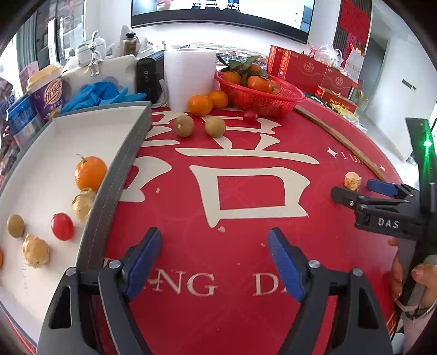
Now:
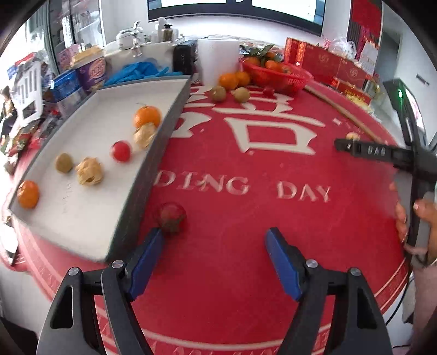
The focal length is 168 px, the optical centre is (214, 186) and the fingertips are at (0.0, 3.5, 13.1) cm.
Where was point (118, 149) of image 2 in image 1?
[57, 226]
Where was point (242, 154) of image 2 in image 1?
[210, 231]
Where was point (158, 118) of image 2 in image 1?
[99, 176]
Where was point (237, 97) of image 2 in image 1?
[208, 130]
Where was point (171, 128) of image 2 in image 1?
[120, 187]
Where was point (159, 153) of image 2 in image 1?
[102, 231]
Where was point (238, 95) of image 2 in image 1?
[210, 128]
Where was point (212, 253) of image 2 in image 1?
out of view
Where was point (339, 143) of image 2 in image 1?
[339, 195]
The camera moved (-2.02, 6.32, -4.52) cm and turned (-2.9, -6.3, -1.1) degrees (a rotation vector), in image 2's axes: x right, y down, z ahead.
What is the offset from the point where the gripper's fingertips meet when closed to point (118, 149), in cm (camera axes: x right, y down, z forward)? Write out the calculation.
Same point in image 1: (57, 226)
Lens distortion: too large to triangulate
Depth ~ 14.7 cm
Right of the camera ~ -9.7 cm
Down from the camera ~ -3.7 cm
Offset = (right, down, depth) - fingertips = (-9.7, -3.7, 14.7) - (0.0, 3.5, 13.1) = (-9.7, -7.2, 1.6) cm
If I closed now, would that point be between the fingertips? no
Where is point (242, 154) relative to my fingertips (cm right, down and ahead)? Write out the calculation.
Same point in image 1: (210, 231)
Lens distortion: small
Without the rotation = (210, 231) rotated by (2.9, 6.3, 1.1) degrees = (228, 222)
Shift in y = 222 - 154 = 68 px
Pixels from centre = 222 - 186 = 36 px
Depth = (focal length * move down - pixels from centre * move ahead) / shift = (168 * 6.32 - 36 * (-4.52)) / 68 = (1061.76 - (-162.72)) / 68 = 1224.48 / 68 = 18.0 cm
Right of the camera = (x - centre x) * depth / focal length = (242 - 214) * 18.0 / 168 = 3.0 cm
Down from the camera = (y - centre y) * depth / focal length = (154 - 186) * 18.0 / 168 = -3.4 cm
Offset = (right, down, depth) - fingertips = (3.0, -3.4, 18.0) - (0.0, 3.5, 13.1) = (3.0, -6.9, 4.9) cm
If I closed now, would that point be between the fingertips? no
